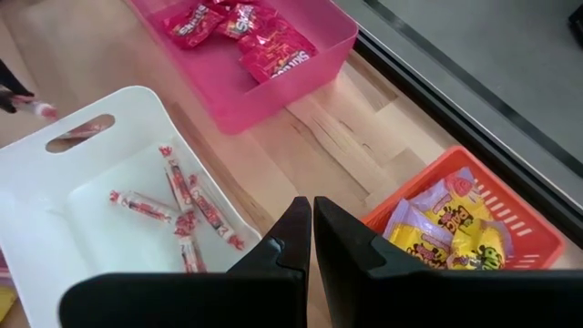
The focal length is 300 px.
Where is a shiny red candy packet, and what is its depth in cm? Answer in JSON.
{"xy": [189, 27], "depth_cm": 38.2}
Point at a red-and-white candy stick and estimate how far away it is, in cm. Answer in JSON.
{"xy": [213, 215], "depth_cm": 27.1}
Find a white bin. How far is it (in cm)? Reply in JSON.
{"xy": [71, 237], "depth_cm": 26.5}
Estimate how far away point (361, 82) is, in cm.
36.8
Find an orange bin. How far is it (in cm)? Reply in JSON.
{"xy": [537, 240], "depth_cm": 24.1}
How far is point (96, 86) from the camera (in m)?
0.351
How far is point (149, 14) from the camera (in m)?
0.406
